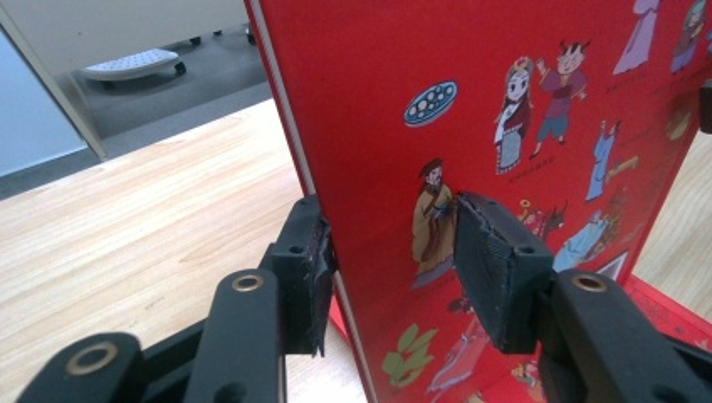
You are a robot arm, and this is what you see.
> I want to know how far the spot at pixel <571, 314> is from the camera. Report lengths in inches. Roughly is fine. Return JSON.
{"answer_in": 2}
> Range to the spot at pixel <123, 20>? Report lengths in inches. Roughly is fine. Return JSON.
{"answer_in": 46}
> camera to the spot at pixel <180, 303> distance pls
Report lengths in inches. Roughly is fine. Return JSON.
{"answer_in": 11}
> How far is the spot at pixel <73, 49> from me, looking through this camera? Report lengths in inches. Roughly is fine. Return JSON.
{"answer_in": 45}
